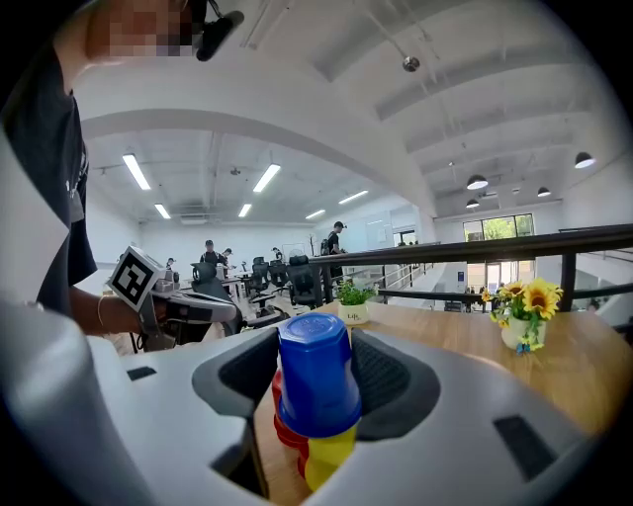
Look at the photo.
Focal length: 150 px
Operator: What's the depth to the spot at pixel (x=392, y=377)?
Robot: 0.06 meters
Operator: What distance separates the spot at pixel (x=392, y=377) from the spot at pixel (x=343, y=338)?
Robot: 0.04 meters
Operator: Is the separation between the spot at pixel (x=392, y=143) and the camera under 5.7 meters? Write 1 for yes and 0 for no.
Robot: 1
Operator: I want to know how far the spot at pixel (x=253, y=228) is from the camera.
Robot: 5.21 meters
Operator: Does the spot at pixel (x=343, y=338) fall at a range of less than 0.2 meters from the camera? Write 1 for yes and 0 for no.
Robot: 1
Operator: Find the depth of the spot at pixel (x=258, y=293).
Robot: 3.79 meters
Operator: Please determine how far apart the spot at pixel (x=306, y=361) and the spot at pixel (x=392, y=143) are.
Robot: 3.81 meters
